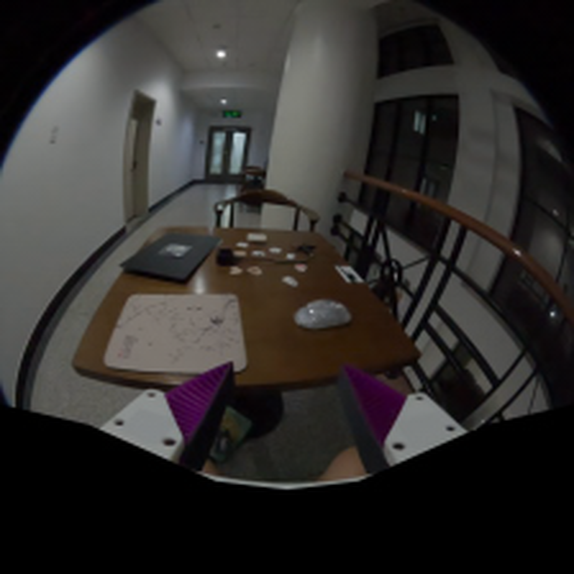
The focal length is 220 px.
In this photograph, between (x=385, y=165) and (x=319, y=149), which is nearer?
(x=319, y=149)

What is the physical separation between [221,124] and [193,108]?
4.483 feet

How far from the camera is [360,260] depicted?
1.50 m

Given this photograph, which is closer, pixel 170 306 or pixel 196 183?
pixel 170 306

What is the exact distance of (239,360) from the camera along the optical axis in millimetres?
351

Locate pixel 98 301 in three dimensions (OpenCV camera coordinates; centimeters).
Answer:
(-156.6, 12.4, 134.9)

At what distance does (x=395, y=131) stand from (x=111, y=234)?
6123 millimetres

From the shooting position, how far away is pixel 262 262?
2.172ft

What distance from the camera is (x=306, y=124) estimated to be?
139.5 centimetres

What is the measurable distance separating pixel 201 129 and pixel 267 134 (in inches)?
83.27

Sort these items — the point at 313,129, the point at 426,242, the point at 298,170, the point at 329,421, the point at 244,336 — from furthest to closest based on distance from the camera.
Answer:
the point at 426,242
the point at 298,170
the point at 313,129
the point at 329,421
the point at 244,336

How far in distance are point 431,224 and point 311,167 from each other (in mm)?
3712

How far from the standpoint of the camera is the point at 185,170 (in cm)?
519.3

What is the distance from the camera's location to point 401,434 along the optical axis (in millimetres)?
69

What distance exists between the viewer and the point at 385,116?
13.708ft

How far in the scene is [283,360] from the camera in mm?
367

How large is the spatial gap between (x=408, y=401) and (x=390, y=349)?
364 mm

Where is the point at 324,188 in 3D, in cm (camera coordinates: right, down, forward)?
(29.0, -77.2, 164.0)

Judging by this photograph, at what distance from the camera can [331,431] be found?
0.95 m

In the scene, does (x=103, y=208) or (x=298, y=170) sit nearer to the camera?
(x=298, y=170)

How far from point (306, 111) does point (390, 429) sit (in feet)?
6.22

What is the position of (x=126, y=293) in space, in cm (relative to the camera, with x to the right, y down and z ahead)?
(-38.3, 1.7, 43.4)

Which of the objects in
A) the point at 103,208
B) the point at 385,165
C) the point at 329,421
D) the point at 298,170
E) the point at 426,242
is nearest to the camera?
the point at 329,421
